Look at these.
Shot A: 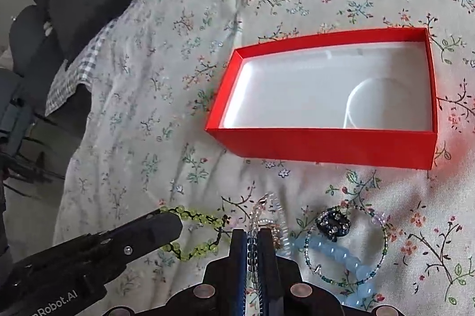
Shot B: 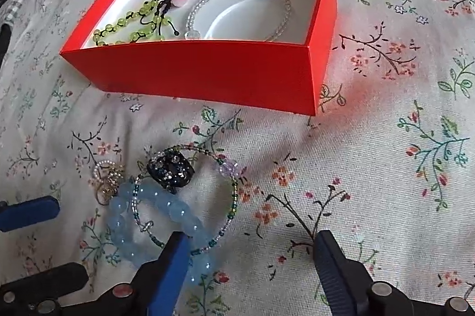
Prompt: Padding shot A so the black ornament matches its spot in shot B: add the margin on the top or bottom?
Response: Bottom.

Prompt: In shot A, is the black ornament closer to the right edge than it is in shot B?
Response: Yes.

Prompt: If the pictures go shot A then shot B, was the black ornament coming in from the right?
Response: Yes.

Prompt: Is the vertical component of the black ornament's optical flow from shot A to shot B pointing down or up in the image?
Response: Up.

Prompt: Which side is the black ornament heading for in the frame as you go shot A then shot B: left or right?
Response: Left.

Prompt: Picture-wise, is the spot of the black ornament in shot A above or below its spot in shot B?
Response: Below.

